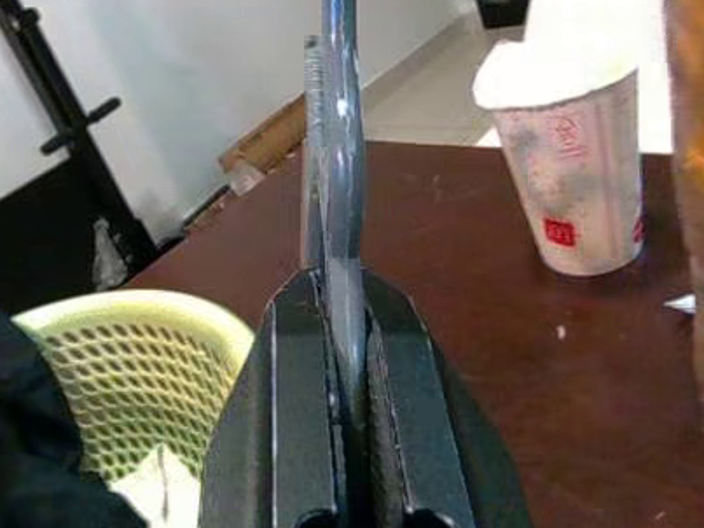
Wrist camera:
How far off is pixel <568, 397> from whoever took this picture? Measure in inches. Roughly is fine.
Answer: 15 inches
what is distance between pixel <28, 338> and pixel <296, 340>
Measure in inches. Roughly is fine.
Answer: 14 inches
I'm wondering how far pixel <339, 413> is from pixel <568, 397>. Measure in inches. Roughly is fine.
Answer: 12 inches
Need to know how much deeper pixel <170, 303> is than pixel <339, 413>. Measure in inches. Roughly is fine.
Answer: 12 inches
Who is nearer to the camera, pixel <495, 91> or pixel <608, 462>?
Answer: pixel <608, 462>
Of pixel <296, 340> and pixel <28, 338>, which has the smaller depth?
Answer: pixel <296, 340>
What is the direct line distance between pixel <495, 91> and pixel <170, 303>? Measure in inches. Roughly is fine.
Answer: 8 inches
